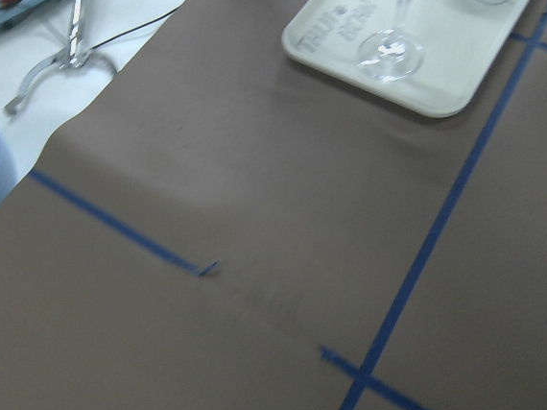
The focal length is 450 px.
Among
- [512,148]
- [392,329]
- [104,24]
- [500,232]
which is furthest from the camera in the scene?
[104,24]

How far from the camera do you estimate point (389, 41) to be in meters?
0.52

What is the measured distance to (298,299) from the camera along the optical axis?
397 millimetres

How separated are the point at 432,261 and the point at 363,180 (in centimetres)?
10.2

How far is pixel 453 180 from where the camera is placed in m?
0.44

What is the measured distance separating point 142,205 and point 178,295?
0.340 feet

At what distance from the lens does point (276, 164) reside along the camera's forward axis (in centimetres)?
45.9

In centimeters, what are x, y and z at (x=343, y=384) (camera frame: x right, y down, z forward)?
(5.7, 14.7, 36.4)

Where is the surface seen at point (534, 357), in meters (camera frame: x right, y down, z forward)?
(0.212, 0.124, 0.361)

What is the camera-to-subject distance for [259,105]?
1.620 ft

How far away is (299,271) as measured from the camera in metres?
0.41

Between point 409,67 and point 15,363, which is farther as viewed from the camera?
point 409,67

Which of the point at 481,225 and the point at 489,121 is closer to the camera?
the point at 481,225

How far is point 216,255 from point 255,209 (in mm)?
60

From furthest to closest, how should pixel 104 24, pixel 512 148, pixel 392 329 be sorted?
pixel 104 24
pixel 512 148
pixel 392 329

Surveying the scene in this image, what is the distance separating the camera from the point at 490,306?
382 millimetres

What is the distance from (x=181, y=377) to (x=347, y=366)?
14.1 centimetres

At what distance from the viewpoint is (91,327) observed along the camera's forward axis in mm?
401

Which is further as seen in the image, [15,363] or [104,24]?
[104,24]

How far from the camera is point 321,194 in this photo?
441 millimetres

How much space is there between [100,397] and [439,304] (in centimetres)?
30.2

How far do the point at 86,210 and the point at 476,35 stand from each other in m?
0.47

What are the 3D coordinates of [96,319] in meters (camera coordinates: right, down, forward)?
(-0.162, 0.105, 0.405)
